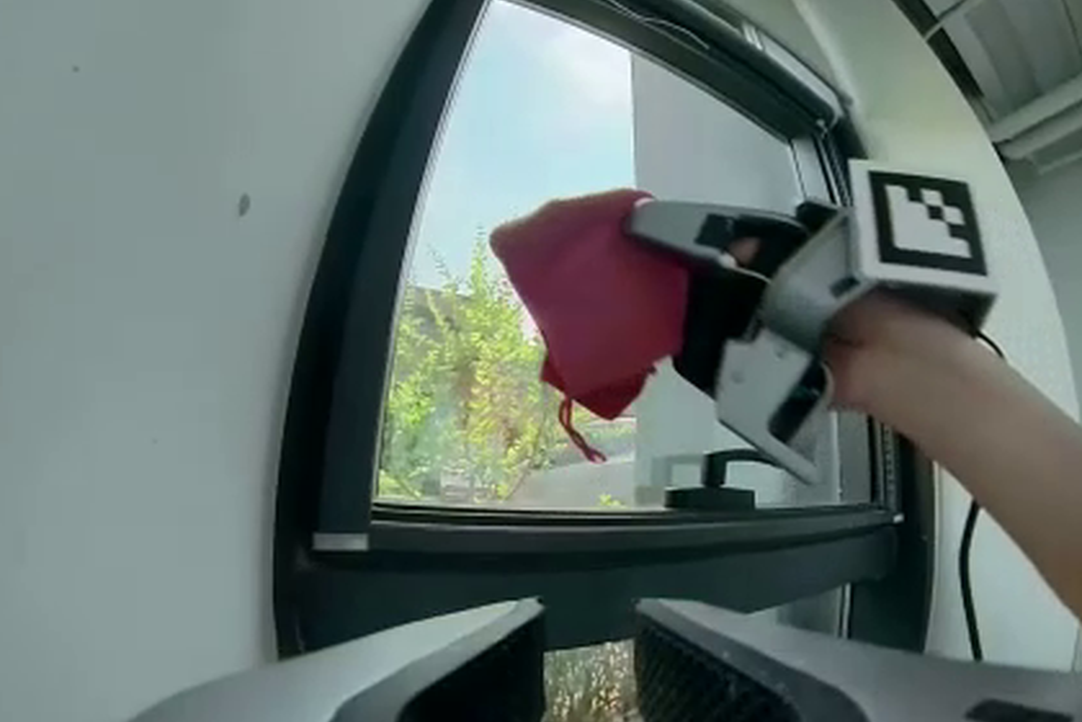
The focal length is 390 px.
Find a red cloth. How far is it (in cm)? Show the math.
Location: (604, 300)
Endpoints: (544, 342), (686, 286)
Span in the image = sqrt((686 - 544)^2 + (342 - 286)^2) = 153 px
Actual span ≈ 8.7 cm
Depth = focal length * actual span / span in the image = 390 * 8.7 / 153 = 22.2 cm
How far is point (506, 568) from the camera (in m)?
0.25
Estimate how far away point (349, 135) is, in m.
0.18
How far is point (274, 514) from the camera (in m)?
0.16
